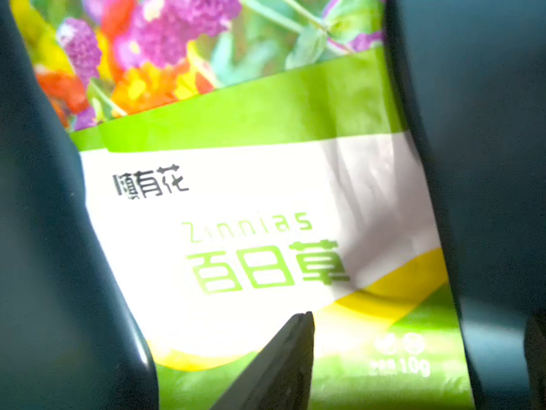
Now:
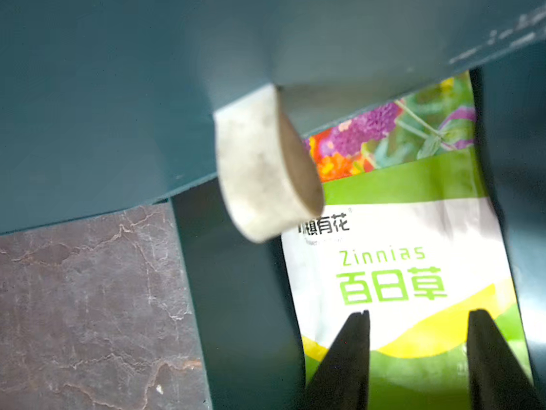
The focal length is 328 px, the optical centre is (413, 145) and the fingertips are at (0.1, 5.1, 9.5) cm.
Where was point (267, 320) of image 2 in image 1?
[38, 313]
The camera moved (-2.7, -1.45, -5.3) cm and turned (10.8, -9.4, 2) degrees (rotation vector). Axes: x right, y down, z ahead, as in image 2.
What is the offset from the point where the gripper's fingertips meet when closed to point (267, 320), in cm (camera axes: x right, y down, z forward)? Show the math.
Same point in image 1: (38, 313)
Lens distortion: small
Without the rotation = (38, 313) rotated by (-10.8, 9.4, -2) degrees = (117, 376)
Shift in x = 117 − 267 = -150 px
Pixels from centre = 117 − 413 = -296 px
Depth = (focal length × move right − pixels from centre × move ahead) ÷ shift = (328 × (-2.7) − (-296) × (-5.3)) ÷ (-150) = (-885.6 − 1568.8) ÷ (-150) = -2454.4 ÷ (-150) = 16.4 cm
Right of the camera ≈ -7.3 cm
Down from the camera ≈ 8.2 cm
From the fingertips = (right, down, depth) − fingertips = (-7.3, 8.2, 16.4) − (0.1, 5.1, 9.5) = (-7.4, 3.1, 6.9) cm
Would closing now pinch that exact spot? no
